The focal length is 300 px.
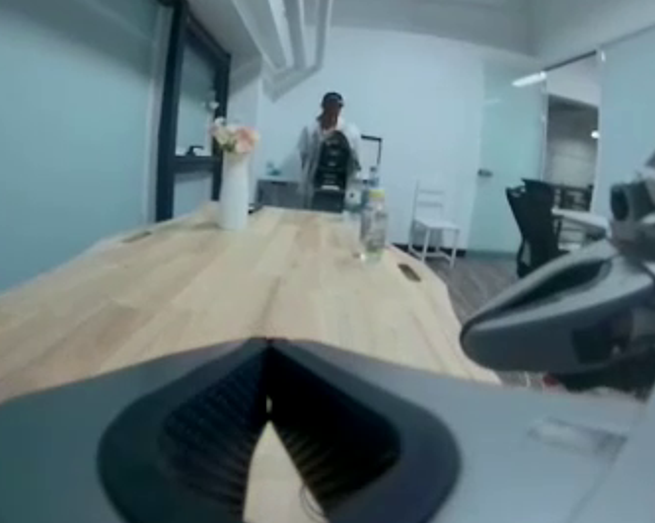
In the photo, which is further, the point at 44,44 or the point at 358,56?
the point at 358,56

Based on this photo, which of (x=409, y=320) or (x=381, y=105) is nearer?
(x=409, y=320)

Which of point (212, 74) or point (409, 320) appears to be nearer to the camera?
point (409, 320)

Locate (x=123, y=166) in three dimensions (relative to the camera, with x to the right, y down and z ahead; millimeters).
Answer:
(-912, -403, 1083)

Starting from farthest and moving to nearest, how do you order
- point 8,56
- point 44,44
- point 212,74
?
point 212,74
point 44,44
point 8,56

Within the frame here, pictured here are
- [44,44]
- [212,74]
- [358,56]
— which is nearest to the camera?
[44,44]

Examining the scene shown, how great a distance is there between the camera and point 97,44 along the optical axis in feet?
2.309

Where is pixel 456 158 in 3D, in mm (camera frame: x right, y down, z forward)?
(1633, -1198, 3502)

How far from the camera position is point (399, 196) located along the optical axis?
3.599 m

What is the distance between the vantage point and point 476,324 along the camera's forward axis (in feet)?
0.544

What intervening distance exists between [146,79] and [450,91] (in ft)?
11.414

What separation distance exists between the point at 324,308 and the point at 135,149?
4.139 ft

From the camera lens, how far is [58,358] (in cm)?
25.2

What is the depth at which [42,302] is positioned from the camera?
328 mm

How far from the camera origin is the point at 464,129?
3.404 meters

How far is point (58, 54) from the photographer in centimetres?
54.8

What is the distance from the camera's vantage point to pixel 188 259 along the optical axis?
0.608 metres

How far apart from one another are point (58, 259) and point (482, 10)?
489.9cm

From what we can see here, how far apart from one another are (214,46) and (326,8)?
34.59 inches

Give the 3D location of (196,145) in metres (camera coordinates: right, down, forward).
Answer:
(-0.950, -0.843, 1.912)

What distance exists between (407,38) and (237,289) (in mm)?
3902

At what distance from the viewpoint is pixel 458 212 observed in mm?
3689

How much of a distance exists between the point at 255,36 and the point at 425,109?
233.1 centimetres
